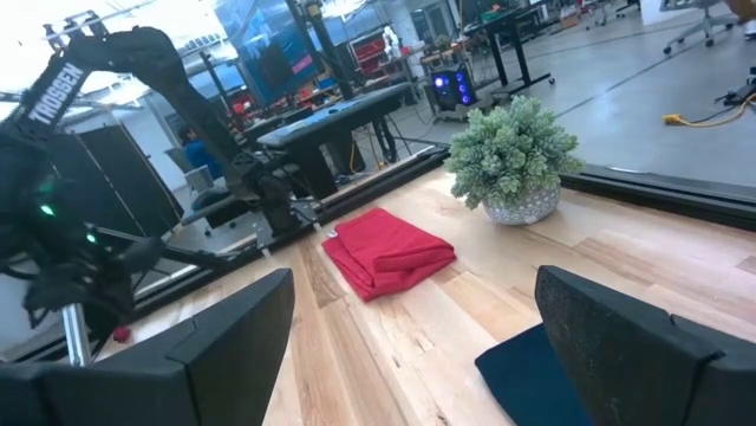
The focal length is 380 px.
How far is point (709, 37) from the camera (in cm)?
365.1
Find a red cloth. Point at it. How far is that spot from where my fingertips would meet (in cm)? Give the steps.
Where the fingertips would meet: at (416, 280), depth: about 10.9 cm
Red cloth: at (386, 262), depth: about 46.2 cm
Ahead = object depth - fingertip depth = 46.2 - 10.9 = 35.3 cm
Right of the fingertips: about -0.1 cm
Down from the fingertips: about 3.8 cm
Total distance = sqrt(ahead^2 + right^2 + down^2) = sqrt(35.3^2 + (-0.1)^2 + 3.8^2) = 35.5 cm
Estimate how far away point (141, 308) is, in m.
0.709
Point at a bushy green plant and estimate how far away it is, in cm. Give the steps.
Pixel: (508, 161)
Edges: (451, 171), (567, 135)
Size in pixels = sqrt((567 - 451)^2 + (171 - 135)^2) = 121 px
Real size: about 12.9 cm
Depth = focal length * real size / size in pixels = 380 * 12.9 / 121 = 40.5 cm
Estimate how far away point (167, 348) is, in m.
0.063
